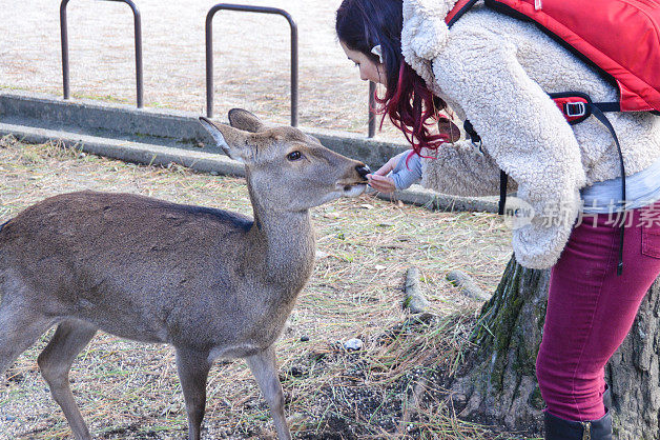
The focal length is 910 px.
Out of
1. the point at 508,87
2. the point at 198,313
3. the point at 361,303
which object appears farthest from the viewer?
the point at 361,303

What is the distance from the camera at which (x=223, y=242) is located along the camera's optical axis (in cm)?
369

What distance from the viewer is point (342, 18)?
9.18ft

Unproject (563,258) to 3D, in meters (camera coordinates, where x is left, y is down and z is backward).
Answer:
(-0.70, 0.12, -2.76)

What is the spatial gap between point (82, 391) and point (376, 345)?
141 centimetres

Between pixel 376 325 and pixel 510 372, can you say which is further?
pixel 376 325

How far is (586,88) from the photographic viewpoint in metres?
2.57

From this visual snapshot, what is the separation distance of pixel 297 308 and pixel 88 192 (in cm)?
148

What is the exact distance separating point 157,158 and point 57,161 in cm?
82

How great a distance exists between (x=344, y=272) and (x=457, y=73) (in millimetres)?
3066

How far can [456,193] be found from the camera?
10.4 ft

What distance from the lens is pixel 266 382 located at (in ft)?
12.2

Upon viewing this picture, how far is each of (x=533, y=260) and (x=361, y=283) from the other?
270 centimetres

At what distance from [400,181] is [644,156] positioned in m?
0.90

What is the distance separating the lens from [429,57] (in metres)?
2.56

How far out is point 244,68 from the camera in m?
10.8

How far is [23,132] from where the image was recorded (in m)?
7.94

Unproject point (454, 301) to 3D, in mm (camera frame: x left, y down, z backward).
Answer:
(-678, 444, -4991)

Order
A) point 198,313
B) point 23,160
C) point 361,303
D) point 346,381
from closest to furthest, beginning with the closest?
1. point 198,313
2. point 346,381
3. point 361,303
4. point 23,160

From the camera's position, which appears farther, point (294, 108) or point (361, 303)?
point (294, 108)

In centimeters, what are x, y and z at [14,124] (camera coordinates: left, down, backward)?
(298, -90, -857)

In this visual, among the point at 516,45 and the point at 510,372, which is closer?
the point at 516,45

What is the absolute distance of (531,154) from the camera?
2.50m
